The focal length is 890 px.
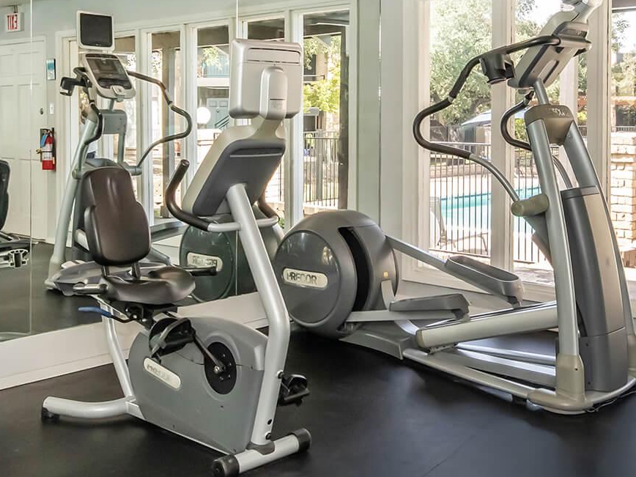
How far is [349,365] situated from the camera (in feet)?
16.8

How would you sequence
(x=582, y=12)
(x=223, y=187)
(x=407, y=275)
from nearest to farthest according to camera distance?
1. (x=223, y=187)
2. (x=582, y=12)
3. (x=407, y=275)

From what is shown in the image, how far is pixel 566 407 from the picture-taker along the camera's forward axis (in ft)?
14.1

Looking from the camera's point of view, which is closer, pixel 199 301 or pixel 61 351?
pixel 61 351

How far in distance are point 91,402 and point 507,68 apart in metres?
2.63

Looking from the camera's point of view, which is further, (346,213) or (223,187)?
(346,213)

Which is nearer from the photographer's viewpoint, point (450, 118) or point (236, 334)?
point (236, 334)

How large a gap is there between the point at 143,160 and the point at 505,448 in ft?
8.62

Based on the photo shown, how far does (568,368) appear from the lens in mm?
4351

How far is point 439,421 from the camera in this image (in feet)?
13.8

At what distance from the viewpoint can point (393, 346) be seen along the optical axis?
17.4 ft

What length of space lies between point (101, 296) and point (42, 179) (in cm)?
126

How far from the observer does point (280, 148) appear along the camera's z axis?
11.7 feet

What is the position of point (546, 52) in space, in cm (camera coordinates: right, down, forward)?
(109, -91, 442)

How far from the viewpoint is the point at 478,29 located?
20.7 ft

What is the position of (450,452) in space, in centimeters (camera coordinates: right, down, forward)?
(54, 89, 383)

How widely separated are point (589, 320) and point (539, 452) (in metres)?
0.88

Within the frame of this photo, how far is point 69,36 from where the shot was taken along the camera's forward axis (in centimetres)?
458

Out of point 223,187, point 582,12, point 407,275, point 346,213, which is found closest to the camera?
point 223,187

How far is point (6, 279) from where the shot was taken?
177 inches

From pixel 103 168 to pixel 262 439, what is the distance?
1.38 m

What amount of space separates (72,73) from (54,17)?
1.05ft

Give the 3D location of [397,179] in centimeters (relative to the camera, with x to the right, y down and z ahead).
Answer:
(56, -44, 662)
